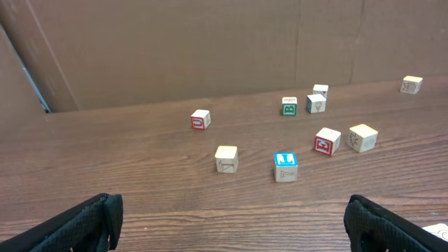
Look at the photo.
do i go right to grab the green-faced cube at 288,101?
yes
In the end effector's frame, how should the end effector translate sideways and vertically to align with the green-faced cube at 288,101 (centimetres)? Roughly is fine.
13 cm right, then 9 cm down
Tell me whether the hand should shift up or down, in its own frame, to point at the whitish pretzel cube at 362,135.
down
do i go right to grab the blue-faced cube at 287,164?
yes
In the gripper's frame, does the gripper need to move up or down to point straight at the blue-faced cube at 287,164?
down
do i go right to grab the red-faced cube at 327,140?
yes
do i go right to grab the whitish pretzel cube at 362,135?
yes
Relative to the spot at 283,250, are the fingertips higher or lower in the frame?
higher
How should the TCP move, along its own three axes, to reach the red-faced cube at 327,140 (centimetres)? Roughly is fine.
16 cm right, then 10 cm down, then 24 cm forward
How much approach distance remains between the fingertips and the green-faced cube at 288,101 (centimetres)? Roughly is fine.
38 cm
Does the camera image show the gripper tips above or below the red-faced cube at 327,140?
below
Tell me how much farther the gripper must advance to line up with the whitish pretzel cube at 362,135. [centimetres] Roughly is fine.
24 cm
